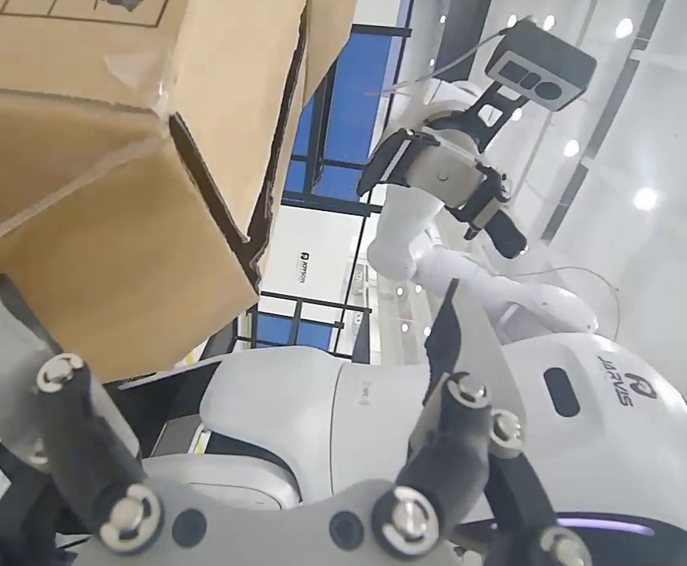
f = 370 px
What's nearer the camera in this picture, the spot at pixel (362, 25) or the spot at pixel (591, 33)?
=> The spot at pixel (362, 25) is closer.
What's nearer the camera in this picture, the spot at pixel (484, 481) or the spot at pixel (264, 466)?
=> The spot at pixel (484, 481) is closer.
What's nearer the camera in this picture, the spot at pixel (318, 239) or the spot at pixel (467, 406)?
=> The spot at pixel (467, 406) is closer.
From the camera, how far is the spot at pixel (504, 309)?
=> It's about 70.1 centimeters away.
